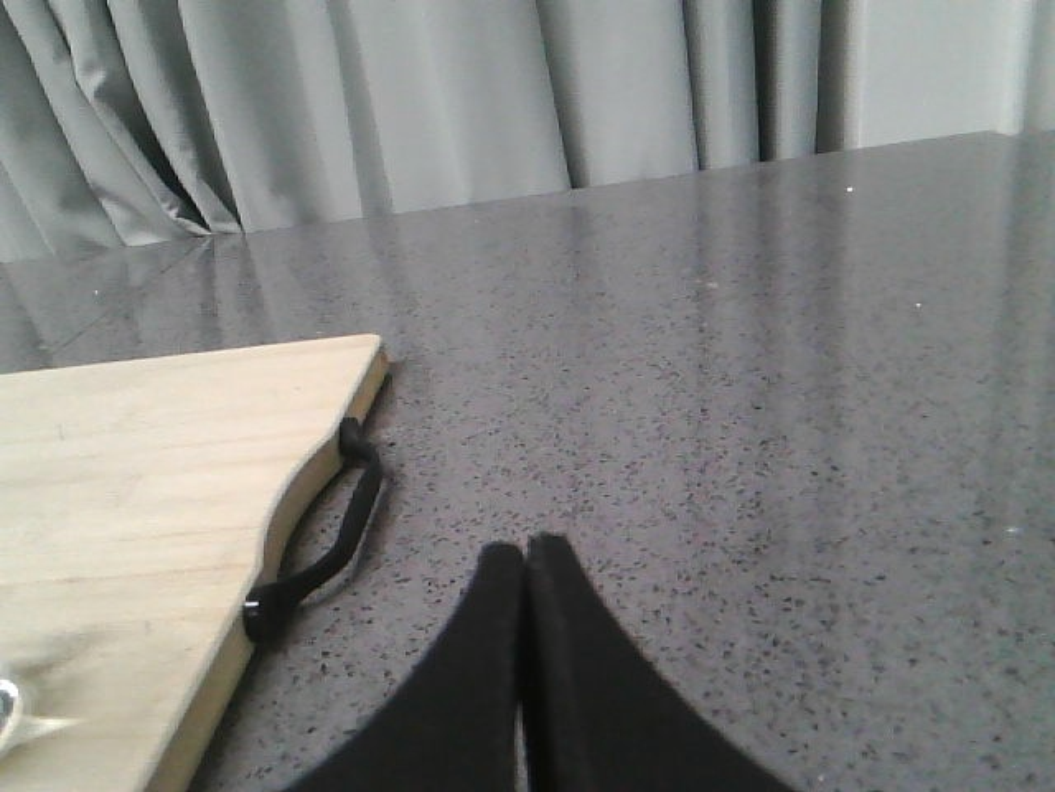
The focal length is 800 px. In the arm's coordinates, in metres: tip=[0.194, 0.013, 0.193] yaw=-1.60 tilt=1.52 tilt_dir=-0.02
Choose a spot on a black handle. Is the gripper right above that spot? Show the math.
Black handle: pixel (360, 515)
Where the gripper would land: below the image
Error right in the image ≈ -0.068 m
Error up in the image ≈ 0.134 m
Image right, in the arm's axes = (cos(yaw), sin(yaw)) = (cos(-1.60), sin(-1.60)) = (-0.029, -1.000)
Image up, in the arm's axes = (-sin(yaw), cos(yaw)) = (1.000, -0.029)
Move = error right × image right + error up × image up = -0.068 × (-0.029, -1.000) + 0.134 × (1.000, -0.029) = (0.136, 0.064) m
Goal = tip + move = (0.194, 0.013) + (0.136, 0.064) = (0.330, 0.077) m
Distance to move = √(0.136² + 0.064²) = 0.150 m
Lined up (within 0.02 m)? 0.150 ≥ 0.02, so no
